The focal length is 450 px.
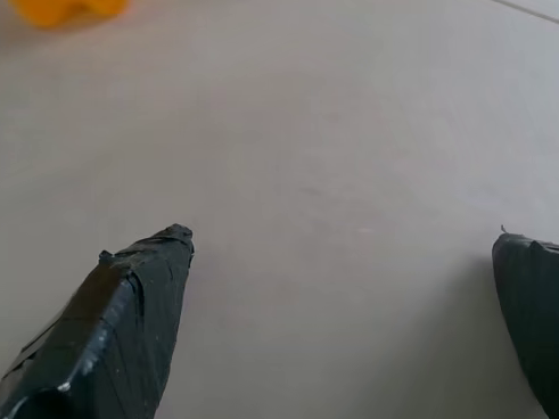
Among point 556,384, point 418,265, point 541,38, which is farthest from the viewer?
point 541,38

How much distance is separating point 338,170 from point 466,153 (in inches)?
1.45

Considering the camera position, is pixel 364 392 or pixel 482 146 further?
pixel 482 146

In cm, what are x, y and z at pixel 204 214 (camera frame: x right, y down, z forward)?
(-1.9, 0.1, 11.8)

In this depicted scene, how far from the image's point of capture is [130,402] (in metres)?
0.07

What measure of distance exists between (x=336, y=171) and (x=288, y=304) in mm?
43

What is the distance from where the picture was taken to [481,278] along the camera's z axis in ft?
0.34

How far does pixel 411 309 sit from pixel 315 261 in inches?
0.98

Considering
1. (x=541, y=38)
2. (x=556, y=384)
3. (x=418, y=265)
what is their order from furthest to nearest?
(x=541, y=38)
(x=418, y=265)
(x=556, y=384)

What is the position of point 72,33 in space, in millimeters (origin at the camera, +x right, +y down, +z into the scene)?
(-82, -70, 180)

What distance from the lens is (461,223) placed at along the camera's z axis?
4.52 inches

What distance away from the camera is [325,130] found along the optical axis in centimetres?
13.7

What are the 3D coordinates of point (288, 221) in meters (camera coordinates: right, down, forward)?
(0.003, 0.003, 0.118)

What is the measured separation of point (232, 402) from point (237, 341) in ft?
0.04

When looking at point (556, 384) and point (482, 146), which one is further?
point (482, 146)

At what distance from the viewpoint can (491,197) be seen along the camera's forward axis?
116 mm

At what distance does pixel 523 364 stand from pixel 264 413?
0.05 meters

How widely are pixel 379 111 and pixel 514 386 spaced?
87mm

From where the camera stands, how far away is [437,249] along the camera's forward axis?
111mm

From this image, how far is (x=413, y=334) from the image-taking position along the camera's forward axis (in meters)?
0.10

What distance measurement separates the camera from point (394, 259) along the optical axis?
0.360 feet

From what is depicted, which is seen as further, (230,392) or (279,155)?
(279,155)

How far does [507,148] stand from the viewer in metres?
0.13
